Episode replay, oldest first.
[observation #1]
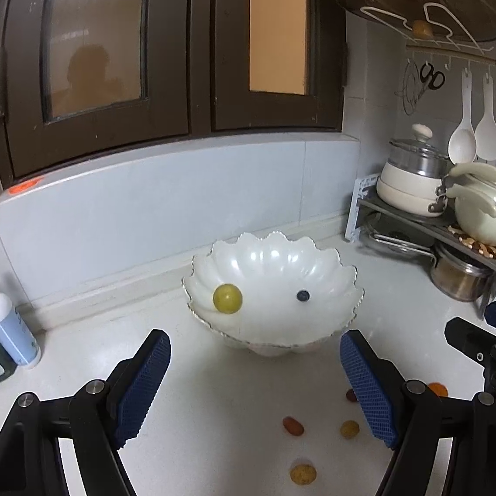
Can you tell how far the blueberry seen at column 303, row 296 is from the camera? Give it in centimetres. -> approximately 45.1 cm
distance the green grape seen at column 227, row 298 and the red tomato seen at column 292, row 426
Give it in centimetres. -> approximately 21.4 cm
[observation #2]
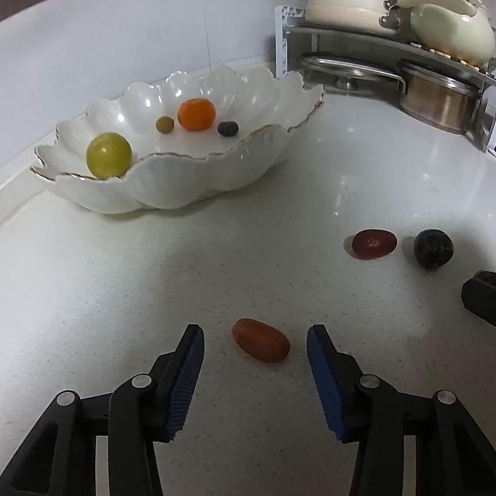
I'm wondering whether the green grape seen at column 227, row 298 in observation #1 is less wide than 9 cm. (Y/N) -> Y
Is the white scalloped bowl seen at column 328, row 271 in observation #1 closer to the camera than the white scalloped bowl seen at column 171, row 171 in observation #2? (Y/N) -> N
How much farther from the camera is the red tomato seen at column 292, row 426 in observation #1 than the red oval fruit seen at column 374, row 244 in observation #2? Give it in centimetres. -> 11.2 cm
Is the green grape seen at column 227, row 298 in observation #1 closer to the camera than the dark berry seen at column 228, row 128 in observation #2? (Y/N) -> N
